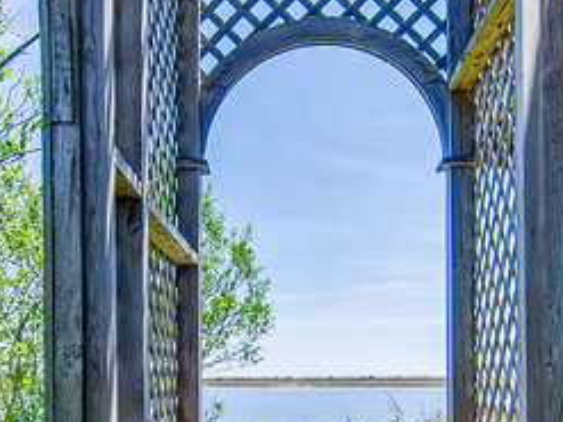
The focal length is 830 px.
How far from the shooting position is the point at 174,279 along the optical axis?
3993 mm

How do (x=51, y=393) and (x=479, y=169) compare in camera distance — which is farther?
(x=479, y=169)

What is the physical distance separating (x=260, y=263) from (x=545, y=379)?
6422 millimetres

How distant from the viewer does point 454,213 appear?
4037 millimetres

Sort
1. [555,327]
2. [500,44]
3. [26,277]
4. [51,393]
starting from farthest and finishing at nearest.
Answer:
[26,277] > [500,44] > [555,327] > [51,393]

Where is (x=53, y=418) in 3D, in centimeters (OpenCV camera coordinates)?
(-47, 43, 168)

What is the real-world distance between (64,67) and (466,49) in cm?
258

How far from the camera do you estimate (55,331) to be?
170 centimetres

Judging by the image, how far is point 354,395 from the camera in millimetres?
9942

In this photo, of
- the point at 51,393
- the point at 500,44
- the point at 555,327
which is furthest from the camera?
the point at 500,44

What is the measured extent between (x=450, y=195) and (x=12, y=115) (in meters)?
2.11

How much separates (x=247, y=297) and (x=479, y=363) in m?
4.74

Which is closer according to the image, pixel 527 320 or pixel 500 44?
pixel 527 320

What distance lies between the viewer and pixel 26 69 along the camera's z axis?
3.96 meters

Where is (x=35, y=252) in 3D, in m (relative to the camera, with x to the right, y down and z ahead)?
(-1.21, 0.21, 4.08)

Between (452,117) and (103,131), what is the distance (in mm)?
2647

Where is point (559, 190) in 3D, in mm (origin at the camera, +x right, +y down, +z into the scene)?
(728, -48, 2204)

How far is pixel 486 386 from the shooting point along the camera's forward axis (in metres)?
3.64

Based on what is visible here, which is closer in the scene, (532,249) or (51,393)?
(51,393)

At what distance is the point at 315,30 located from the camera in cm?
429

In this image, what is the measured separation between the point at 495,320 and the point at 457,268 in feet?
1.67

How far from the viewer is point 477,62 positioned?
3859mm

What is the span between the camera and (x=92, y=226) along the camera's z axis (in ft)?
5.77
